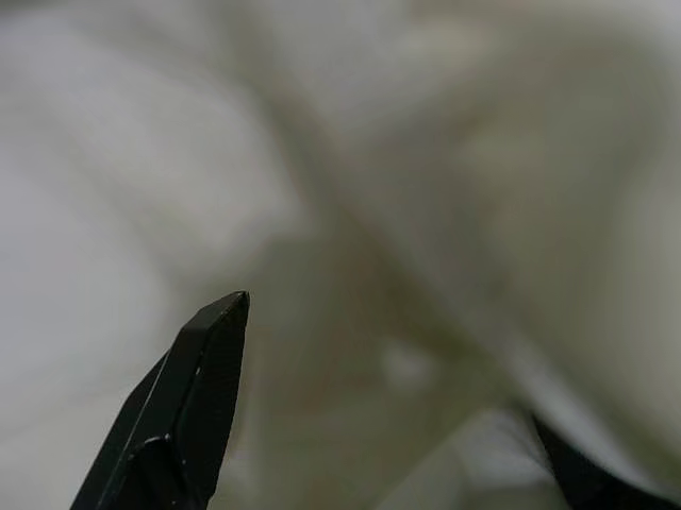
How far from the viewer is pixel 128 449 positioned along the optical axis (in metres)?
0.067

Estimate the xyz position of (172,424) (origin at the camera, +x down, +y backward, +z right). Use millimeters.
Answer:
(29, -70, -27)

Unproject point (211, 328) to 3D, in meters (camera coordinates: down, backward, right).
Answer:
(0.016, -0.089, -0.027)

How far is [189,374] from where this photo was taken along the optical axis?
7.8 centimetres

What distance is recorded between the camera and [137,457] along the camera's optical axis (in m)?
0.067

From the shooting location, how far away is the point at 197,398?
78 mm

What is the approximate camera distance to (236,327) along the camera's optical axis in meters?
0.104

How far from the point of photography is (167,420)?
71mm

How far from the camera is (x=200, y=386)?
3.14 inches

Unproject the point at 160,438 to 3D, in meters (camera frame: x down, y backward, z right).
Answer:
(0.030, -0.069, -0.029)

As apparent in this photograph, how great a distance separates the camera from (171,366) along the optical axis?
81mm

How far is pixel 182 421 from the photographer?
7.3cm
